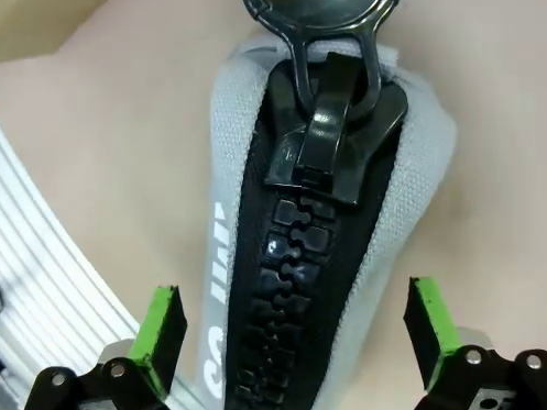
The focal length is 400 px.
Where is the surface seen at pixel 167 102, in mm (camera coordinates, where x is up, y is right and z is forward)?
(47, -48, 175)

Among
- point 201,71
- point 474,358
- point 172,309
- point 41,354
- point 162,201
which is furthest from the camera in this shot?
point 41,354

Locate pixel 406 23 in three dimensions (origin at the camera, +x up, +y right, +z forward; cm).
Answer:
(7.3, 5.4, 14.5)

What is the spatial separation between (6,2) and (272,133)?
101 millimetres

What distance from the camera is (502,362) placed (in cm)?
9.2

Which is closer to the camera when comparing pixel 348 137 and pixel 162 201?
pixel 348 137

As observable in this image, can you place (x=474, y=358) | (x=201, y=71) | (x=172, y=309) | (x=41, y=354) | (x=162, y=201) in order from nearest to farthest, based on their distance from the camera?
(x=474, y=358)
(x=172, y=309)
(x=201, y=71)
(x=162, y=201)
(x=41, y=354)

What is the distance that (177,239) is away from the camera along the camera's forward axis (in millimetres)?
203

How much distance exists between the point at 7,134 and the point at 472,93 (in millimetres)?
245

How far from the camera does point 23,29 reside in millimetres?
126

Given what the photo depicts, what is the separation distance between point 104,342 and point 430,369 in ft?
1.487

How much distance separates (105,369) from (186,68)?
12.7 cm

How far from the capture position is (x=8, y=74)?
0.182 m

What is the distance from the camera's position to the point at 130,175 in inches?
7.61

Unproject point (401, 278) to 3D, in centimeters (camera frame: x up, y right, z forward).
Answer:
(-3.7, 6.3, 19.1)

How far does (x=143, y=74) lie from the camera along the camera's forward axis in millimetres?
171

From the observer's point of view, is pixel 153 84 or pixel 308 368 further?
pixel 153 84

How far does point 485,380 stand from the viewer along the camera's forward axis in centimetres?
8.6

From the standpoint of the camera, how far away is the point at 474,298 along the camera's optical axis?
189 millimetres

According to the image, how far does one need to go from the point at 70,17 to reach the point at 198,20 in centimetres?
5.9

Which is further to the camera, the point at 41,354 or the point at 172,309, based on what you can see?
the point at 41,354

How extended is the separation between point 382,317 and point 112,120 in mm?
170

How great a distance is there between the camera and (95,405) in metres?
0.089
